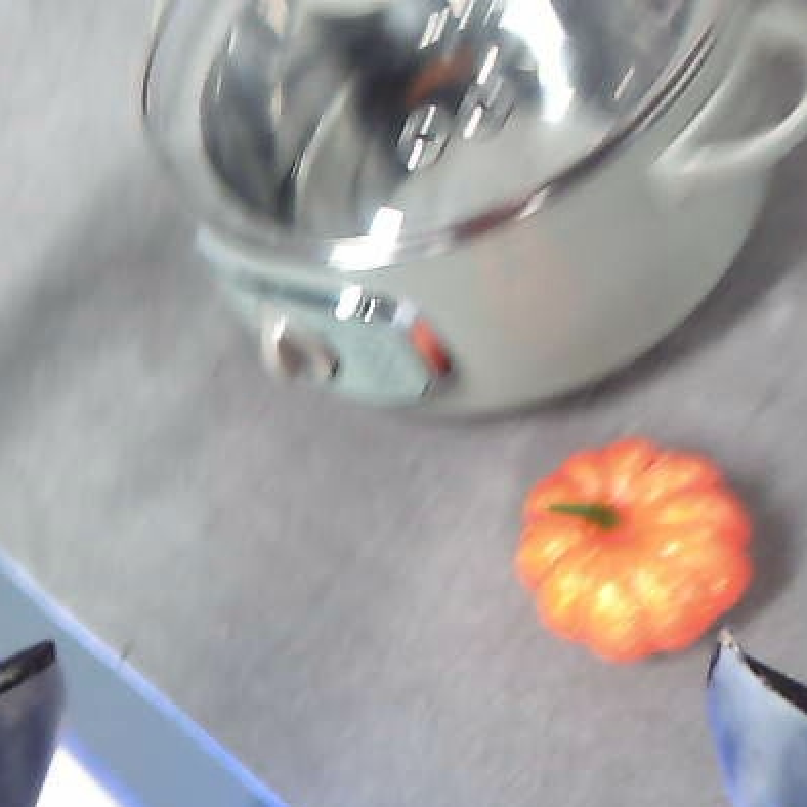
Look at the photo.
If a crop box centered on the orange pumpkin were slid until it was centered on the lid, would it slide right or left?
Left

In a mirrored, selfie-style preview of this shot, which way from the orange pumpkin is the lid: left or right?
Right

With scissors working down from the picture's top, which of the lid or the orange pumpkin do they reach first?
The lid

